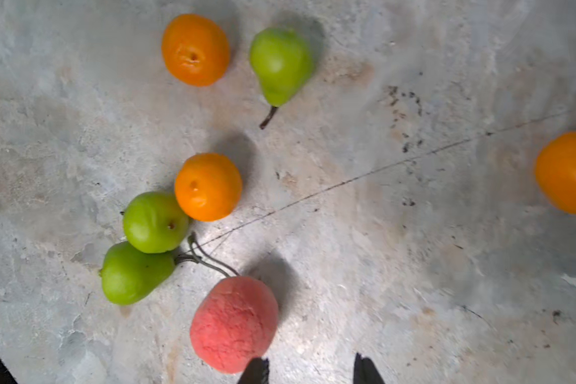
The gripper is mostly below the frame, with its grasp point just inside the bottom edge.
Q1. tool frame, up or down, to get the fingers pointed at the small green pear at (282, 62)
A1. Up

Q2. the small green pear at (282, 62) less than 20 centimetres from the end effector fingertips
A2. Yes

